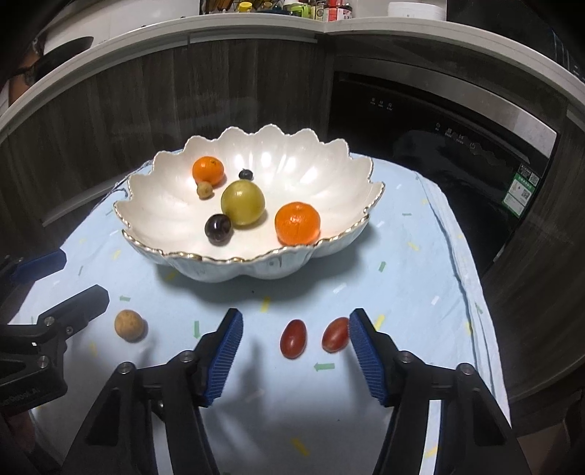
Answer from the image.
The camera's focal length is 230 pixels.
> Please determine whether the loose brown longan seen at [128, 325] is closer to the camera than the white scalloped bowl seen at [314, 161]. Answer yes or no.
Yes
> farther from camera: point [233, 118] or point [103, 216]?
Point [233, 118]
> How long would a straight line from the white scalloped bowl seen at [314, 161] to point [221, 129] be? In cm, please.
Around 38.7 cm
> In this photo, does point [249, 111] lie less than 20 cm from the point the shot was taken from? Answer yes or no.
No
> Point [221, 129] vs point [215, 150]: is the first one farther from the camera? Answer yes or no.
Yes
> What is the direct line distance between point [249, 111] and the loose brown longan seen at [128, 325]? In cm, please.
Around 59.3 cm
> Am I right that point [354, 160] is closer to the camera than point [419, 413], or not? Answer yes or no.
No
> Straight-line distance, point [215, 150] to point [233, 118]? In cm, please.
Around 30.5 cm
